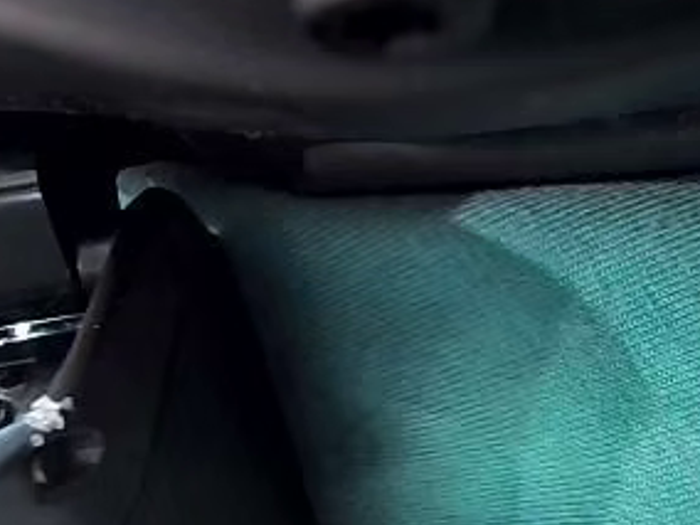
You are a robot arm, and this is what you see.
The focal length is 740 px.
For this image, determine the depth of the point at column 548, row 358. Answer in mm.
74 millimeters
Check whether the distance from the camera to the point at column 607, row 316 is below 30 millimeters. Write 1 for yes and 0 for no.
0
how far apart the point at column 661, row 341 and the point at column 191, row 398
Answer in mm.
44 millimeters
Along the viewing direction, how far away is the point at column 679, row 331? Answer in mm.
70 millimeters
